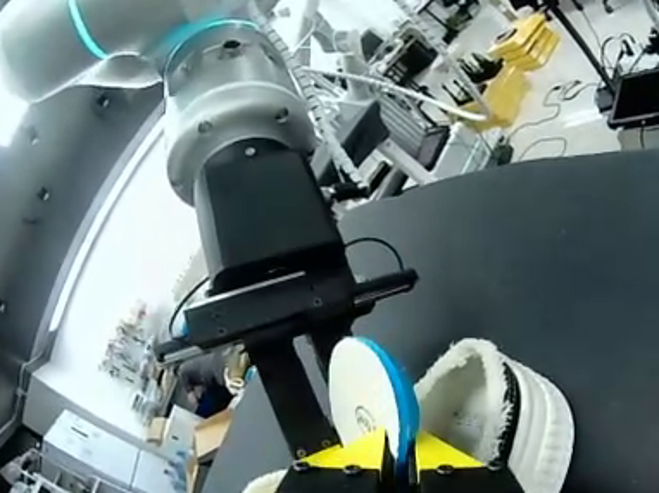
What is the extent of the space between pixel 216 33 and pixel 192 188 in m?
0.103

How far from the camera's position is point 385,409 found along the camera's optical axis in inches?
4.33

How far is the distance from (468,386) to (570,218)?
13.8 cm

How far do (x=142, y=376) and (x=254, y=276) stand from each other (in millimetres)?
4793

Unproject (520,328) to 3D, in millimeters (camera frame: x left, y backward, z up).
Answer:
(-108, -185, -45)

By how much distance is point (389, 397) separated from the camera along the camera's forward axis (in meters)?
0.109

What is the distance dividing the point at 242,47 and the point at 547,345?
0.818 feet

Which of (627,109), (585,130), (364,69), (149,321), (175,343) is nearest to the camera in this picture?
(175,343)

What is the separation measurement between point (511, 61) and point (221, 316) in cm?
273.7

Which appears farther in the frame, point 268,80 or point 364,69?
point 364,69

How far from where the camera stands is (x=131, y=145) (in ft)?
13.658

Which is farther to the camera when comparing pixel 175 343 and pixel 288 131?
pixel 288 131

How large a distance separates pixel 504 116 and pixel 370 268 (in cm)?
194.8

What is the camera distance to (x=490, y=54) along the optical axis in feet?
7.294

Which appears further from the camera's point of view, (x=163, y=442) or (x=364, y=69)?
(x=163, y=442)

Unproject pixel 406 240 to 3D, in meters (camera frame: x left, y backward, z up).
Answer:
(-0.080, -0.378, 0.007)

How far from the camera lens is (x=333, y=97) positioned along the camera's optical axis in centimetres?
193.7

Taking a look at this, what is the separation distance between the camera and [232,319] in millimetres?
150

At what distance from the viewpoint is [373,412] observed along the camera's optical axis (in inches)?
4.59

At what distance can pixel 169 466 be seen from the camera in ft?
10.887

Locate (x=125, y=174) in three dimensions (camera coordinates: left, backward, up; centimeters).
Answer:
(266.1, -413.6, 99.5)

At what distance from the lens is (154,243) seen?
423.5 centimetres

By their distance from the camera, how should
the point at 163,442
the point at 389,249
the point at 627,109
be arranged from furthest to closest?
1. the point at 163,442
2. the point at 627,109
3. the point at 389,249
